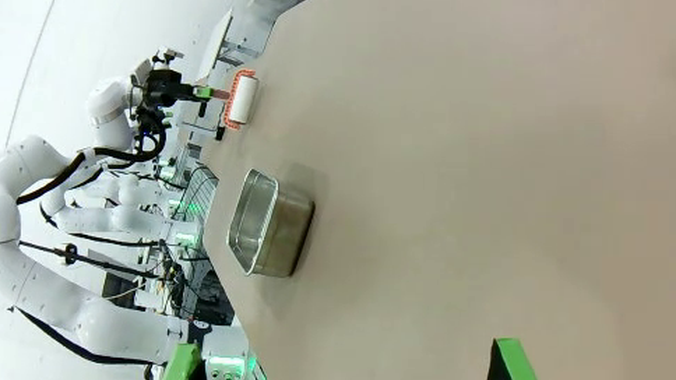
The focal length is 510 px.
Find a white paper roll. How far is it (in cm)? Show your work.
Position in the image: (246, 90)
Edges: (237, 120), (249, 77)
Size in pixels = sqrt((249 - 237)^2 + (120 - 77)^2) = 45 px
True size: about 10.0 cm
Distance from the camera = focal length * true size / size in pixels = 510 * 10.0 / 45 = 113.3 cm
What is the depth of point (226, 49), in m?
4.535
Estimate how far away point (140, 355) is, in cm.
99.9
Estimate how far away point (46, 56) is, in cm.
410.8
